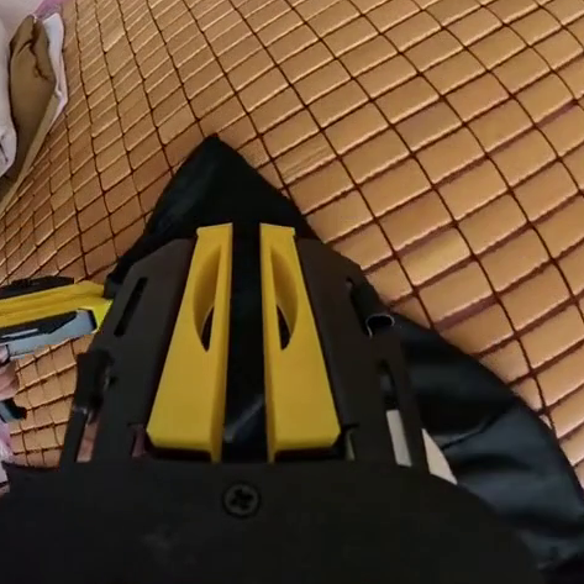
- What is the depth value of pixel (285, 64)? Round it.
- Approx. 20 cm
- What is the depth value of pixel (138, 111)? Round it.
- Approx. 24 cm
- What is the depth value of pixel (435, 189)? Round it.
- Approx. 17 cm
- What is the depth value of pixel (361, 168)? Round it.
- Approx. 18 cm
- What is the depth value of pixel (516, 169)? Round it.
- Approx. 15 cm
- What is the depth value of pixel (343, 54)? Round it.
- Approx. 19 cm
